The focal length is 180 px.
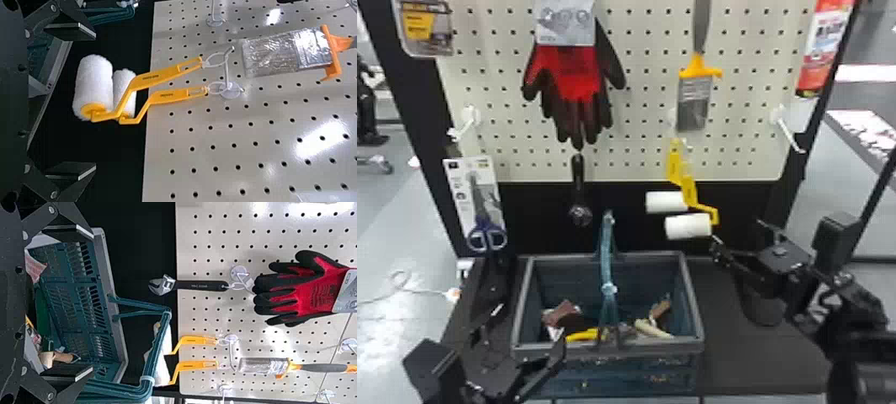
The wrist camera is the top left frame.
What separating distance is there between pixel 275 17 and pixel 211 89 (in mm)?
216

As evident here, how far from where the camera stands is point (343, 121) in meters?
0.248

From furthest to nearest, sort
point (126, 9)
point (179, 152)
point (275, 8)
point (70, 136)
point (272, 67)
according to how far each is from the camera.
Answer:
point (275, 8) > point (70, 136) > point (126, 9) > point (179, 152) > point (272, 67)

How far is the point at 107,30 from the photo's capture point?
44.6 centimetres

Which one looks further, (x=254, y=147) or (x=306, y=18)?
(x=306, y=18)

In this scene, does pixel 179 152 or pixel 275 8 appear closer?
pixel 179 152

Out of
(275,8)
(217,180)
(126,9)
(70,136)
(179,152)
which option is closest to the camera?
(217,180)

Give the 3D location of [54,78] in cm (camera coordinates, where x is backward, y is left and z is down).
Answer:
(-25.7, 18.0, -3.0)

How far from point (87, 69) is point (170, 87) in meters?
0.135

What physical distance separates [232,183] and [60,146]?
0.981ft

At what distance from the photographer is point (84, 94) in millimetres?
212

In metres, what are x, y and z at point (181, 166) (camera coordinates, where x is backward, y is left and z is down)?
(-0.248, 0.000, 0.090)

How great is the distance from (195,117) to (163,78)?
0.090 meters

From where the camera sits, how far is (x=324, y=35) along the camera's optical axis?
0.676 feet

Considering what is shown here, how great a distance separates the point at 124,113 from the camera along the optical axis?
0.279 meters

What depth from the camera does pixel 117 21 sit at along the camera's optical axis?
459mm

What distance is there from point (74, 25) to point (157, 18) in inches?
12.64

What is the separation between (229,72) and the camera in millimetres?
315

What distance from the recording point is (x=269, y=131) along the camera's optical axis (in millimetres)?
255

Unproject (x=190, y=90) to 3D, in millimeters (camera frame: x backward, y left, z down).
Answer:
(-297, -15, -16)

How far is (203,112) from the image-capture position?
284 mm

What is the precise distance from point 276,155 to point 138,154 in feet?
0.661

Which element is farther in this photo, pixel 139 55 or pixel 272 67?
pixel 139 55
